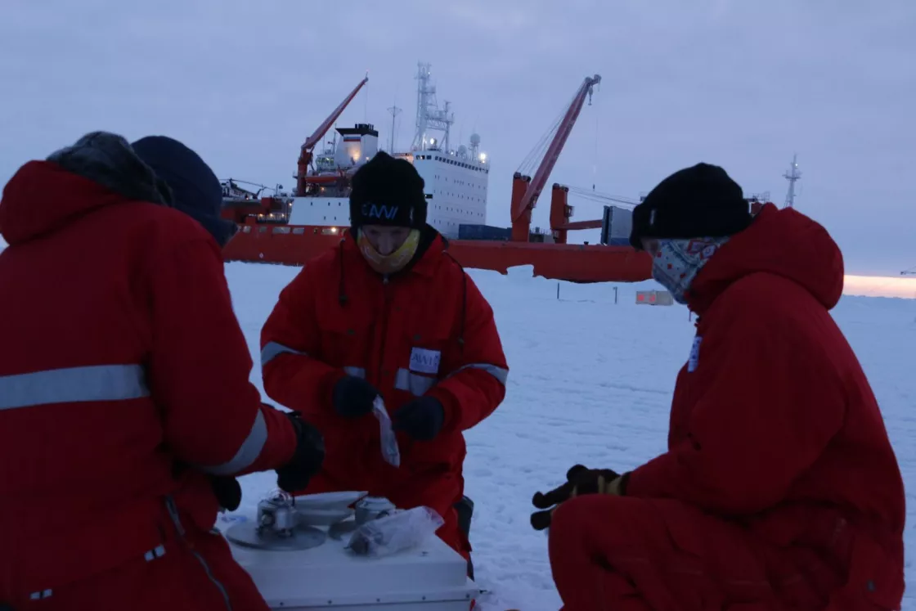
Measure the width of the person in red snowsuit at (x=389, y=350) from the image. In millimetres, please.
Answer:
Something like 683 mm.
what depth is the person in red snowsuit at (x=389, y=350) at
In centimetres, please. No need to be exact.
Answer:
Its depth is about 311 cm.
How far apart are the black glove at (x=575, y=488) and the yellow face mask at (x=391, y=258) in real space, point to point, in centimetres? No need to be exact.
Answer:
My estimate is 90 cm.
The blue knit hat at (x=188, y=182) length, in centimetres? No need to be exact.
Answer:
28 cm.
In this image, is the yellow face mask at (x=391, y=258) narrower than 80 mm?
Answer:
Nope
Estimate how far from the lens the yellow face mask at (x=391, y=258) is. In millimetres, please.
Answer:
Its depth is about 3071 mm.
